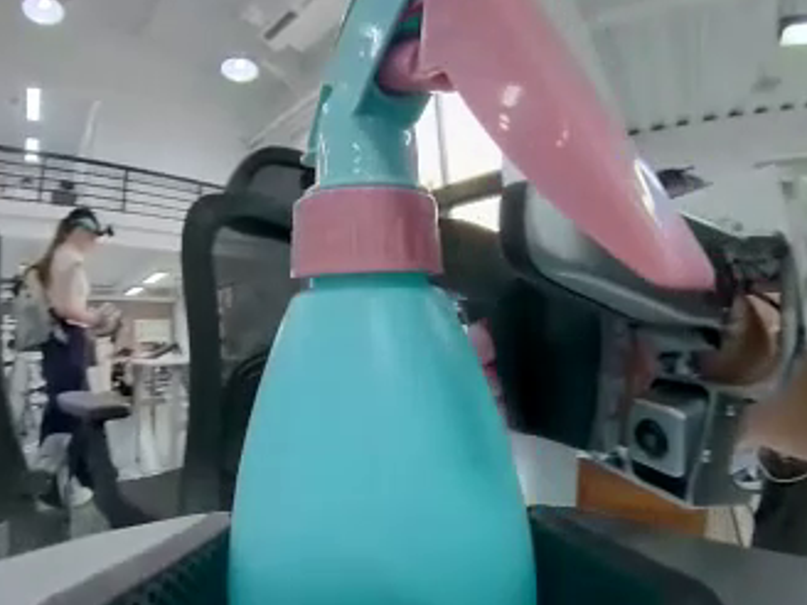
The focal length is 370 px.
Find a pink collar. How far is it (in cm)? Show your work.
Pixel: (365, 229)
Opposite edges: (294, 235), (436, 227)
Size in the image = √((436 − 294)² + (235 − 227)²) = 142 px
Actual size ≈ 3.9 cm
Distance from the camera = focal length × actual size / size in the image = 370 × 3.9 / 142 = 10.2 cm
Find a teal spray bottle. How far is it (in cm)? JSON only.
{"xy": [380, 569], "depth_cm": 7.3}
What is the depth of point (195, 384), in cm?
52.8
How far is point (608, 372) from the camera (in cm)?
14.7
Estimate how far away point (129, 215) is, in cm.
478.8
